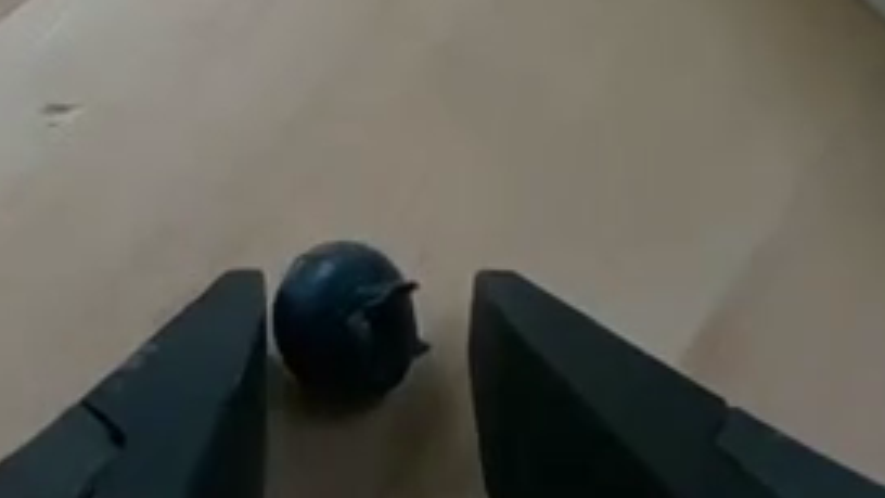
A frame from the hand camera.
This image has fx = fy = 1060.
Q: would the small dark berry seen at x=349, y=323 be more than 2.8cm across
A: No
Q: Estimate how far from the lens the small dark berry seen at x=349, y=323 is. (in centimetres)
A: 10.5
